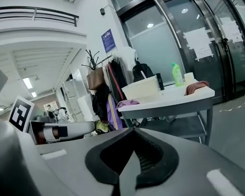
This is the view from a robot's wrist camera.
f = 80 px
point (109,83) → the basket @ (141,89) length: 0.70 m.
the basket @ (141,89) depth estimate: 0.69 m.
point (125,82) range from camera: 1.20 m.
